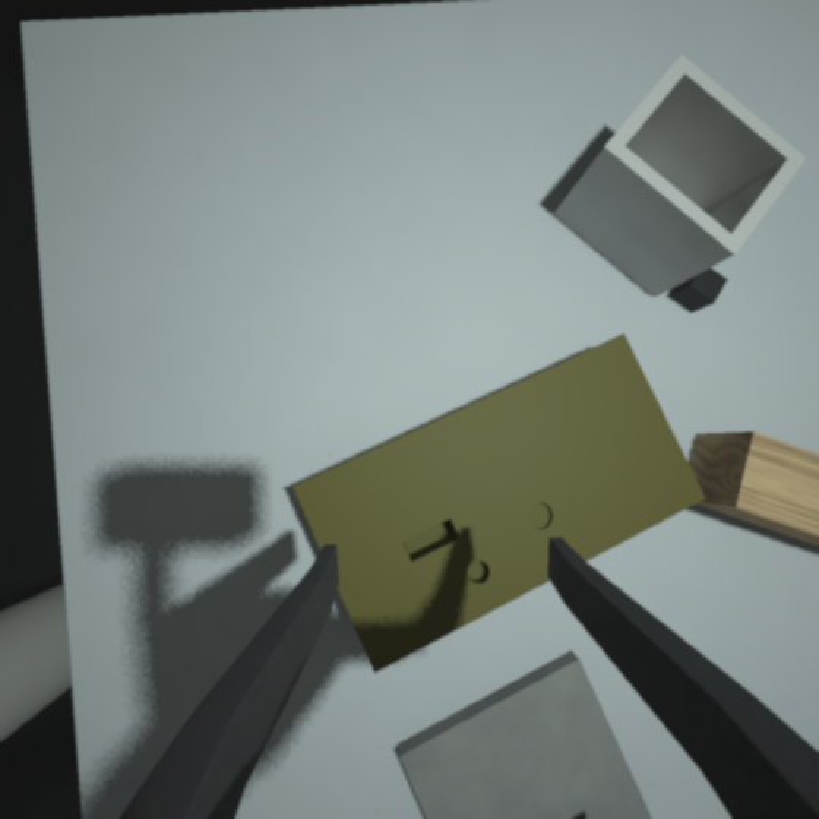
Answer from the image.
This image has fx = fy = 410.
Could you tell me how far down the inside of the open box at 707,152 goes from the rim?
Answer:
5.7cm
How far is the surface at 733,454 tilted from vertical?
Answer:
0°
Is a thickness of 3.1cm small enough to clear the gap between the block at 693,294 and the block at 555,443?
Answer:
Yes
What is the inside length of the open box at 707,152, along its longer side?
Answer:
7.7cm
